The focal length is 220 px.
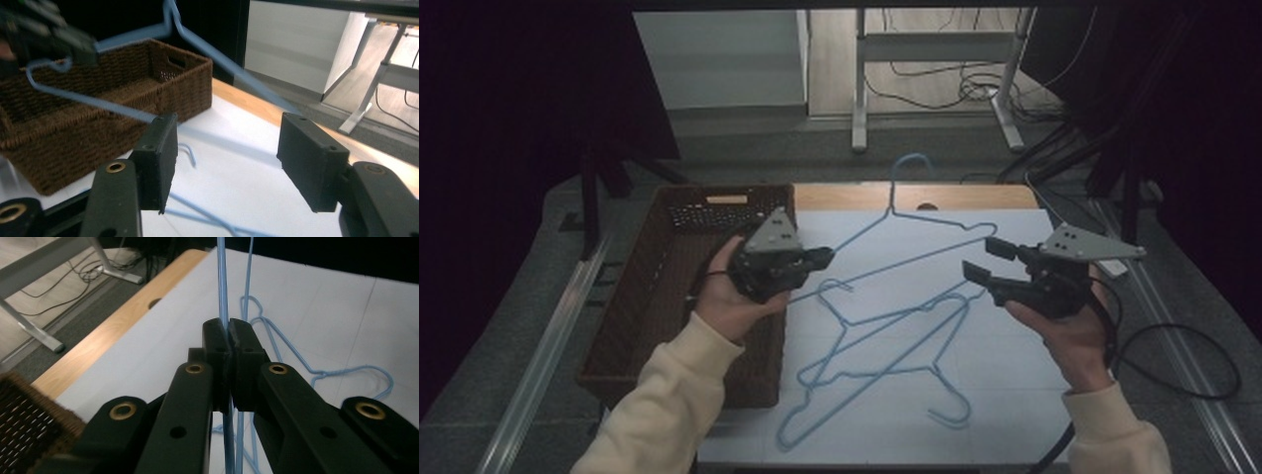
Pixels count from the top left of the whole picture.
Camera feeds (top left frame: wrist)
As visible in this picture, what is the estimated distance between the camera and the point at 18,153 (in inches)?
11.14

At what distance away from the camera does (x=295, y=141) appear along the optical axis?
88 mm

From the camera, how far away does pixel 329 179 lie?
0.072 m

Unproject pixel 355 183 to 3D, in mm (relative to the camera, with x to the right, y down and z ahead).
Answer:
(43, 19, 62)

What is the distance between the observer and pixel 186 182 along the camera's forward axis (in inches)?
14.20

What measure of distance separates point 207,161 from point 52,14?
303mm

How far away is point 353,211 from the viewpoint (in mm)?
64

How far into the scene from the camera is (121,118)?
369 millimetres

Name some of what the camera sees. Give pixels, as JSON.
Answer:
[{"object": "wire", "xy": [217, 54]}]

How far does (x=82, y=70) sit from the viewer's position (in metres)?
0.528

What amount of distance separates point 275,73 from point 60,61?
1688mm

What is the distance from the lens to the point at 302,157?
0.084 metres

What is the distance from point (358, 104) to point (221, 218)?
1823 millimetres

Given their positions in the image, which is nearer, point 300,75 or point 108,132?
point 108,132

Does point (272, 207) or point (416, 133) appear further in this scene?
point (416, 133)

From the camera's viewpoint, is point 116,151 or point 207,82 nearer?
point 116,151

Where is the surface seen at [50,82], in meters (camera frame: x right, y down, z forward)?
(-0.366, -0.082, 0.491)

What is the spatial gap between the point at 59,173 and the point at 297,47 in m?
1.726
